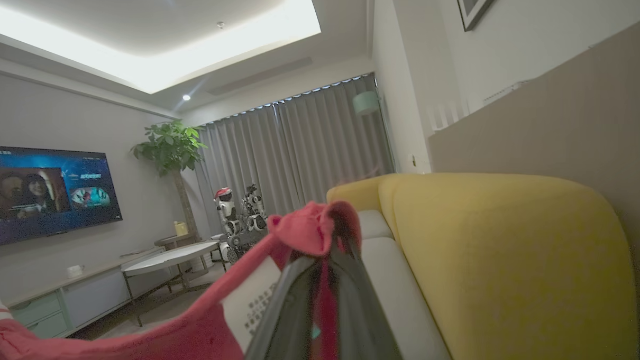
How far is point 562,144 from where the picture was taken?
0.56 metres

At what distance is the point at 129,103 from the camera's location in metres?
3.25

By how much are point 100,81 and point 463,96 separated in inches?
137.38

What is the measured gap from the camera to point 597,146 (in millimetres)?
474

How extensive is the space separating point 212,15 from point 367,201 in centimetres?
239.6

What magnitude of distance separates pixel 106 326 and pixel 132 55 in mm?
2702

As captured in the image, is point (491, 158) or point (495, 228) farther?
point (491, 158)

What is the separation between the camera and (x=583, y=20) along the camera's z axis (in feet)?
2.36

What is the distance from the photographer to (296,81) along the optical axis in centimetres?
392.0

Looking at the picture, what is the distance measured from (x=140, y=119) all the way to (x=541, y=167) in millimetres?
4052

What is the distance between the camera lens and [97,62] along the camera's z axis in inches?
107.25

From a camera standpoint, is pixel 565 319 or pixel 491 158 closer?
pixel 565 319

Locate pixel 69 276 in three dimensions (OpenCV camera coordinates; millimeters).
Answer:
(-1972, 756, 1940)

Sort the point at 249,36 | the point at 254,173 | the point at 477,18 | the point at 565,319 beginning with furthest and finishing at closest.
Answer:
the point at 254,173, the point at 249,36, the point at 477,18, the point at 565,319

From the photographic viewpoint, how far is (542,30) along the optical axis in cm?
89.4

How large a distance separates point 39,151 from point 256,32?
2.29 meters

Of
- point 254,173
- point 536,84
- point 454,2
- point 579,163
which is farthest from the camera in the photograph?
point 254,173

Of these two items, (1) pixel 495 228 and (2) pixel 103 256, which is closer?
(1) pixel 495 228

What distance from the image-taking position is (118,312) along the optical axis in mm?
2384

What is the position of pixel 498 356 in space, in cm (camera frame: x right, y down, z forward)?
(32.7, 32.3, 43.6)

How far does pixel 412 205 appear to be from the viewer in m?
0.91

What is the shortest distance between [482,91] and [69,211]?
323.6 centimetres

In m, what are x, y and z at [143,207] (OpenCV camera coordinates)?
(-2.084, 0.326, 3.048)
